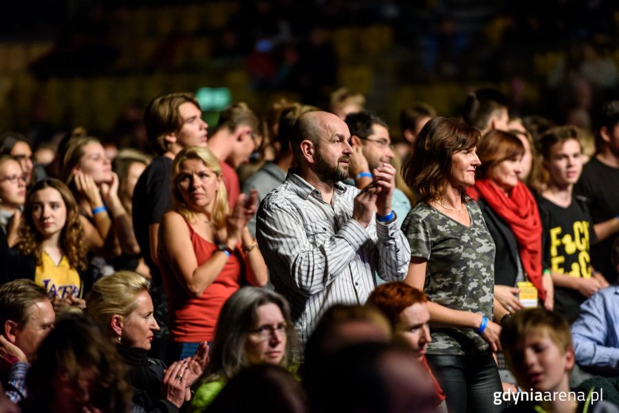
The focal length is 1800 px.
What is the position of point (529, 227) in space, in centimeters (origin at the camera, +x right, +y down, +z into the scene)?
(109, 10, 891)

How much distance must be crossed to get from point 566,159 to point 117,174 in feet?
10.6

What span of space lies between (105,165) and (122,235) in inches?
19.8

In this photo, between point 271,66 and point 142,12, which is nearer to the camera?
point 271,66

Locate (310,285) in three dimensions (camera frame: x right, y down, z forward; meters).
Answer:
(0.00, 0.29, 6.62)

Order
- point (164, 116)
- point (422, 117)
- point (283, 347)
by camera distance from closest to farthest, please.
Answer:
point (283, 347) < point (164, 116) < point (422, 117)

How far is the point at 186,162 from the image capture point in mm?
8657

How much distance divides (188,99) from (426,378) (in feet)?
18.3

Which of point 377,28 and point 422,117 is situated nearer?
point 422,117

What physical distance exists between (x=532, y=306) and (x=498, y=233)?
391mm

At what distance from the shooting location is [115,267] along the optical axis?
10.4 meters

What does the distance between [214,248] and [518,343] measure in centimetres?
289

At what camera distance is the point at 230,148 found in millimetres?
10985

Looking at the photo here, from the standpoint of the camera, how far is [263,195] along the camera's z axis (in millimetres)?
10057

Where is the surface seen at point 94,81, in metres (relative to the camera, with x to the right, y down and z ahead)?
(-3.18, -1.85, 26.69)

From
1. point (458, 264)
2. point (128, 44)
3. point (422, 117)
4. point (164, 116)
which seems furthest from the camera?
point (128, 44)

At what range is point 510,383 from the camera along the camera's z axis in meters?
8.46

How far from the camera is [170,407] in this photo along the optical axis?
6759 millimetres

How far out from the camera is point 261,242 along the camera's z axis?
6.98m

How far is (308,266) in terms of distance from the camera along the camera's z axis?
6592mm

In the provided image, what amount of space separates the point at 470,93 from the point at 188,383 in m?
4.57

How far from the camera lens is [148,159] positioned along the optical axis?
41.0ft

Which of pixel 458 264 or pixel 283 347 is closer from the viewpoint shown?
pixel 283 347
